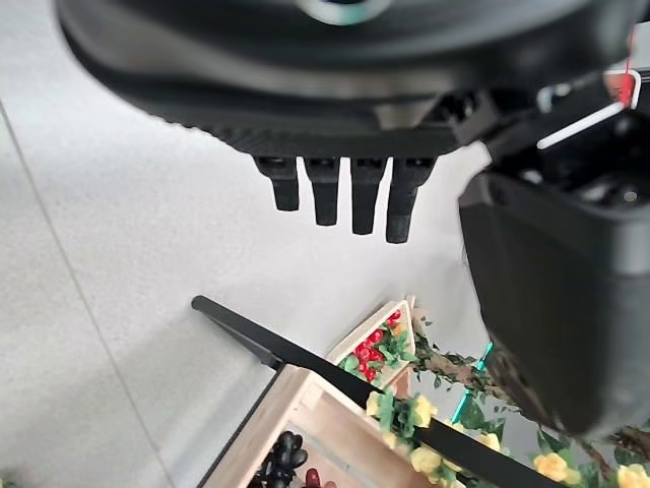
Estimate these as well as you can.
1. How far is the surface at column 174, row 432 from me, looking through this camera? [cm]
67.8
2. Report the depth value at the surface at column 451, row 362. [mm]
1158
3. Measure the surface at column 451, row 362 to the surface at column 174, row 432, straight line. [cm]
91.9
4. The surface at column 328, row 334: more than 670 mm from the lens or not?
yes
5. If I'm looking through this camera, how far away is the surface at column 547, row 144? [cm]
6.3
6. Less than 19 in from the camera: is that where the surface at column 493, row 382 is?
no
